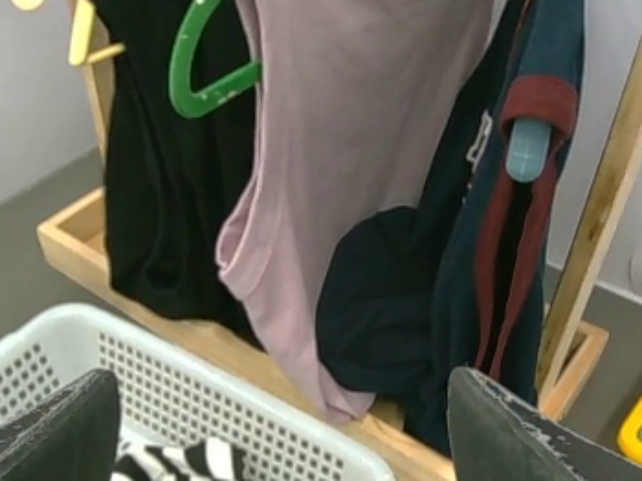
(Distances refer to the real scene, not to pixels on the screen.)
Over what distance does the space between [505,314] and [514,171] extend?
5.71 inches

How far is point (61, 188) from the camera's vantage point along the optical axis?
3.089 feet

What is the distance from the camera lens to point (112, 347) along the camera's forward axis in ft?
2.031

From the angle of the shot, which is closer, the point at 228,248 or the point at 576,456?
the point at 576,456

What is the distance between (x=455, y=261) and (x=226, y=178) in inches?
7.06

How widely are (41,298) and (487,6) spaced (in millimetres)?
544

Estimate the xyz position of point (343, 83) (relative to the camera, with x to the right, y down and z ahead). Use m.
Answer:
(0.014, -0.097, 0.457)

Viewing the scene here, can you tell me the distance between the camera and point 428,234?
61.1 centimetres

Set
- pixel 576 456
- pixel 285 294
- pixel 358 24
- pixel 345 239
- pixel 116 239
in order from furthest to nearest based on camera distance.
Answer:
pixel 116 239, pixel 345 239, pixel 285 294, pixel 358 24, pixel 576 456

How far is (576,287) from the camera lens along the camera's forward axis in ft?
1.690

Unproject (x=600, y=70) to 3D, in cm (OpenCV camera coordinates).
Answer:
(26.4, -15.9, 69.5)

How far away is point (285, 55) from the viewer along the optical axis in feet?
1.314

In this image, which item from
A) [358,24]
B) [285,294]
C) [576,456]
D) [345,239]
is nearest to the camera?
[576,456]

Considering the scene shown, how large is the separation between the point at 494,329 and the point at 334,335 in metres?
0.143

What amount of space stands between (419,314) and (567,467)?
1.694ft

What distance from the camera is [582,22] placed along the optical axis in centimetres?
30.0

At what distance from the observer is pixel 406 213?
614 millimetres

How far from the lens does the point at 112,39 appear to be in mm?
454

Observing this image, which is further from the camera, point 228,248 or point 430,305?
point 430,305

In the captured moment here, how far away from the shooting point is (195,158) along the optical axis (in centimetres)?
52.4

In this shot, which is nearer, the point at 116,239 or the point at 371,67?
the point at 371,67

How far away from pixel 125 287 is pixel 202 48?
255 millimetres

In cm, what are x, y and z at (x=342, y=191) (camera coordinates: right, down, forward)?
(1.5, -3.4, 52.1)
